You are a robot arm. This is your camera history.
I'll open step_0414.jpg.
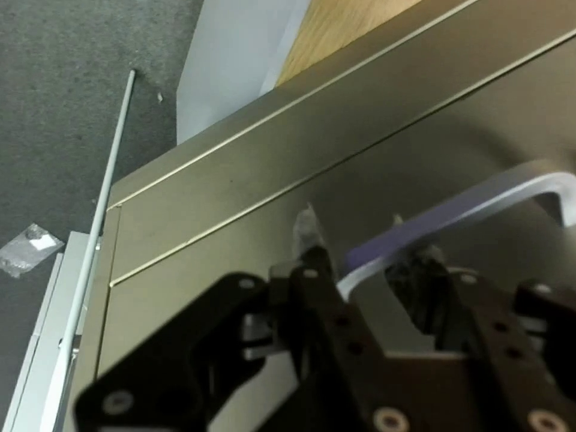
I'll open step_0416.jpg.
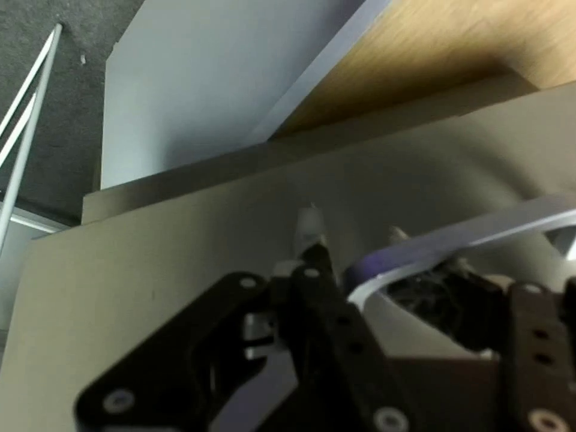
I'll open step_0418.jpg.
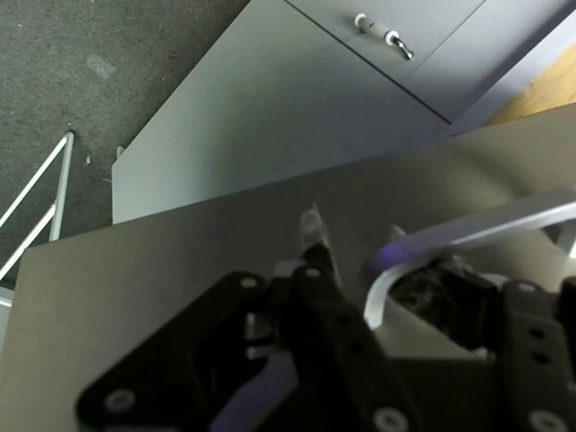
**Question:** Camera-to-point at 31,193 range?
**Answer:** ~56.1 inches

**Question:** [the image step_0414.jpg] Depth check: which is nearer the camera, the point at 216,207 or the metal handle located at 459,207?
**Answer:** the metal handle located at 459,207

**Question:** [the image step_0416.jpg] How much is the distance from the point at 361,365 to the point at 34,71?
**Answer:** ~57.4 inches

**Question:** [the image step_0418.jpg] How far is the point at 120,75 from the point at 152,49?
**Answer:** ~4.9 inches

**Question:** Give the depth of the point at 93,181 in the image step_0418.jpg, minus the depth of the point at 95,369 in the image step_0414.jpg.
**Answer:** 47.7 inches

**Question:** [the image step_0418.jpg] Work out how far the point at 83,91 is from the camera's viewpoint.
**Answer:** ~50.4 inches

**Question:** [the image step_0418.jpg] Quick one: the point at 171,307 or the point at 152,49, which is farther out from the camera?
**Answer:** the point at 152,49

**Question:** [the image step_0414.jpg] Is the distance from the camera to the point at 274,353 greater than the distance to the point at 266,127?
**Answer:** no

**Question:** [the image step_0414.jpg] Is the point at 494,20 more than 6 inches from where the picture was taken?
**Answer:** yes

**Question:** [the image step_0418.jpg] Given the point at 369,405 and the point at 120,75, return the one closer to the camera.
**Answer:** the point at 369,405

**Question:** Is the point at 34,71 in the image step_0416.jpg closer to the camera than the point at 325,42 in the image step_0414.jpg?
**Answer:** no

